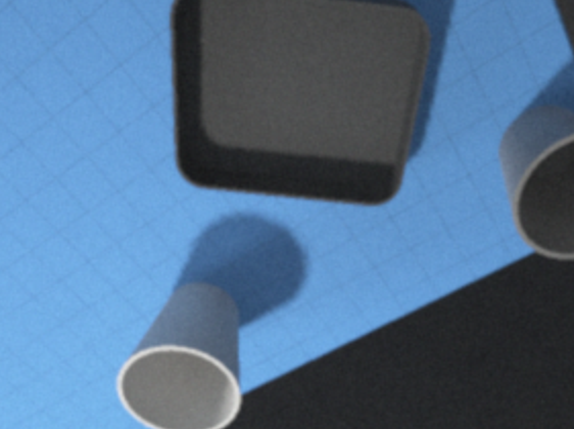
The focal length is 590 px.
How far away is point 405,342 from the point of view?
0.953m

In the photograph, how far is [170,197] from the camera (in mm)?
452

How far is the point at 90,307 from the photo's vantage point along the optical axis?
0.501 metres

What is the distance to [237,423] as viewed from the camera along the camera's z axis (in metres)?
1.046

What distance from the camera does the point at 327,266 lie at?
0.470 m

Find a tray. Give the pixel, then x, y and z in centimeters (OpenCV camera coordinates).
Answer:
(295,90), at (0.6, -7.7, 41.0)
